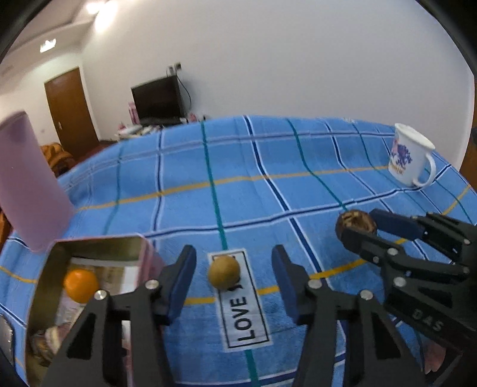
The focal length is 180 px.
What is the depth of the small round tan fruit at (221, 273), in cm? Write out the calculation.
Physical span ≈ 2.8 cm
Opposite edges: (210, 283), (237, 261)
Span in pixels = √((237 - 210)² + (283 - 261)²) = 35 px
Distance = focal length × physical span / span in pixels = 180 × 2.8 / 35 = 14.4 cm
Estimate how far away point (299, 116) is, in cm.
112.4
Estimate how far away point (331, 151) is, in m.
0.285
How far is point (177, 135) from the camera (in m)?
0.288
